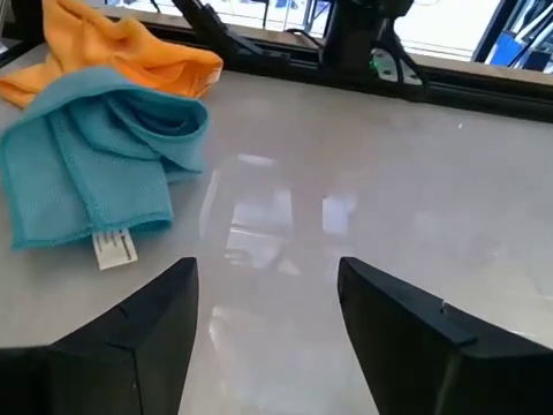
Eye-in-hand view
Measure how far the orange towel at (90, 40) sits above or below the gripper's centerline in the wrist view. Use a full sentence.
Measured in the wrist cam image, the orange towel at (90, 40)'s vertical distance from the end effector's aim line is 81 millimeters up.
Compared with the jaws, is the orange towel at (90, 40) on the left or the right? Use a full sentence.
From the hand's current position, the orange towel at (90, 40) is to the left.
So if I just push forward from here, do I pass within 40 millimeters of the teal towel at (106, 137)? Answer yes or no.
no
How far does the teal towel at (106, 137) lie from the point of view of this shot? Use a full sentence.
The teal towel at (106, 137) appears at a camera distance of 225 millimeters.
